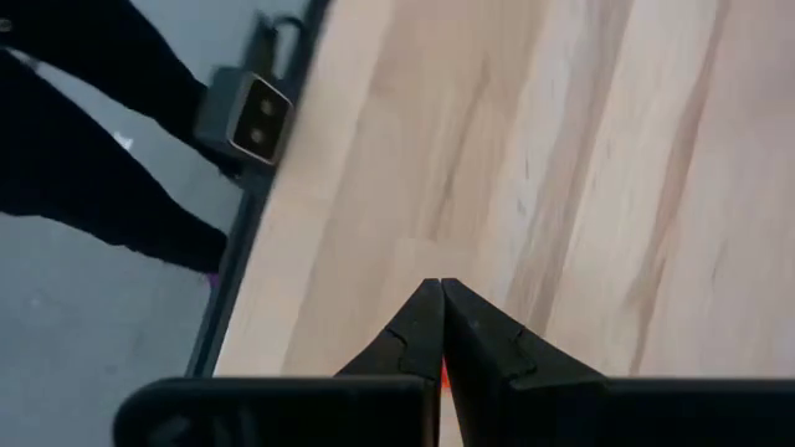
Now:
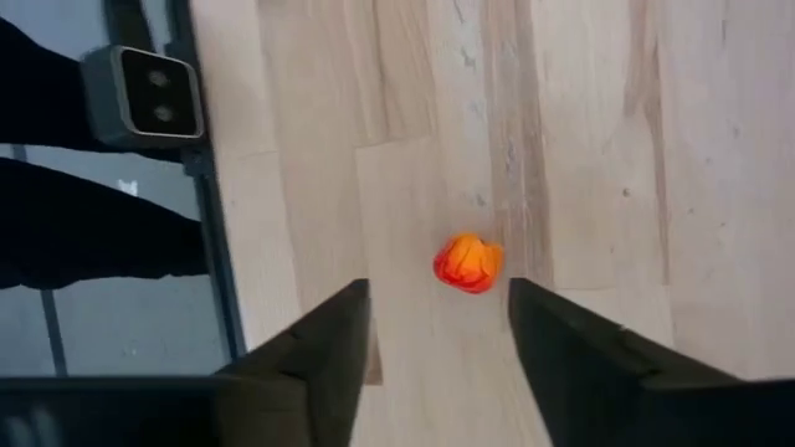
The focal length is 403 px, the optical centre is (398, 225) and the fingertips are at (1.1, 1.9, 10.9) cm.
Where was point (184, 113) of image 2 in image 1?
[270, 141]
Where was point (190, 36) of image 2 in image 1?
[300, 81]
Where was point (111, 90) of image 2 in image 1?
[228, 102]
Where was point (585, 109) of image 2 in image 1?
[596, 286]
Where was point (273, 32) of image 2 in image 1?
[372, 113]
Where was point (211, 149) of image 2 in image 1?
[273, 176]
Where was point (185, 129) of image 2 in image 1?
[265, 154]
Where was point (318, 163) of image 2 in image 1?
[363, 231]
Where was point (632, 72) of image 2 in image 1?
[641, 274]
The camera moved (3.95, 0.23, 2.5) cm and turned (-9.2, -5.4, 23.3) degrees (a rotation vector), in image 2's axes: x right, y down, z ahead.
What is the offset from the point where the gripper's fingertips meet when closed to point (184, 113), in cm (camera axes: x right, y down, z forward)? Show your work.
Match in image 1: (270, 141)
Lens distortion: small
Without the rotation = (270, 141) rotated by (9.2, 5.4, -23.3) degrees = (270, 127)
Shift in x = 270 - 184 = 86 px
Pixels from centre = 270 - 398 = -128 px
Depth = (focal length · move right - pixels from centre · move ahead) / shift = (403 · 3.95 - (-128) · 2.5) / 86 = (1591.85 - (-320)) / 86 = 1911.85 / 86 = 22.2 cm
Right of the camera ≈ -11.9 cm
Down from the camera ≈ -6.3 cm
From the fingertips = (right, down, depth) - fingertips = (-11.9, -6.3, 22.2) - (1.1, 1.9, 10.9) = (-13.0, -8.2, 11.3) cm
Between the fingers? no
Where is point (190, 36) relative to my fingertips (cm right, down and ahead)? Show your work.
Match in image 1: (300, 81)
Lens distortion: small
Without the rotation = (300, 81) rotated by (9.2, 5.4, -23.3) degrees = (270, 56)
Shift in x = 270 - 190 = 80 px
Pixels from centre = 270 - 398 = -128 px
Depth = (focal length · move right - pixels from centre · move ahead) / shift = (403 · 3.95 - (-128) · 2.5) / 80 = (1591.85 - (-320)) / 80 = 1911.85 / 80 = 23.9 cm
Right of the camera ≈ -12.5 cm
Down from the camera ≈ -11.4 cm
From the fingertips = (right, down, depth) - fingertips = (-12.5, -11.4, 23.9) - (1.1, 1.9, 10.9) = (-13.6, -13.3, 13.0) cm
Between the fingers? no
